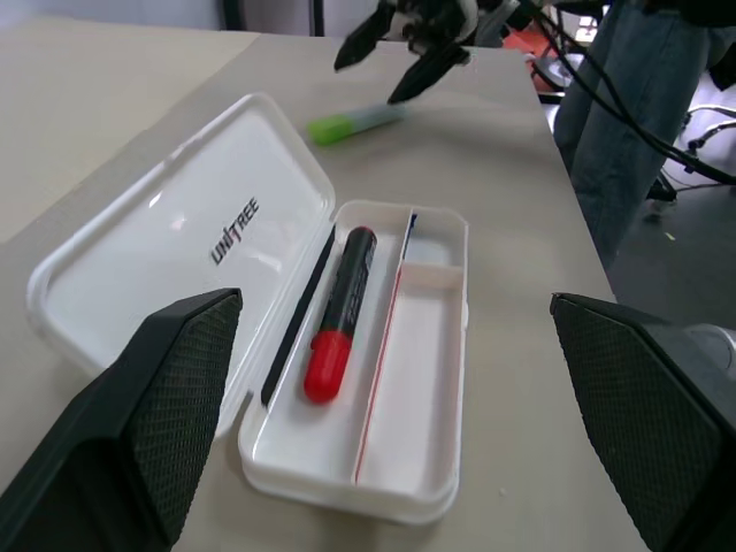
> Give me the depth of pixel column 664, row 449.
Roughly 6.4 centimetres
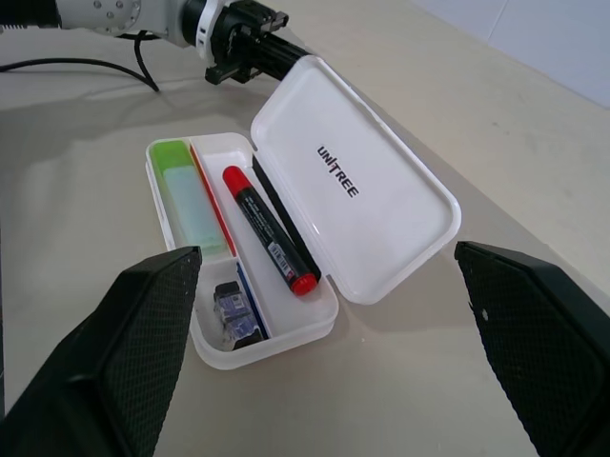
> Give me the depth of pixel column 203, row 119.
Roughly 36.1 centimetres
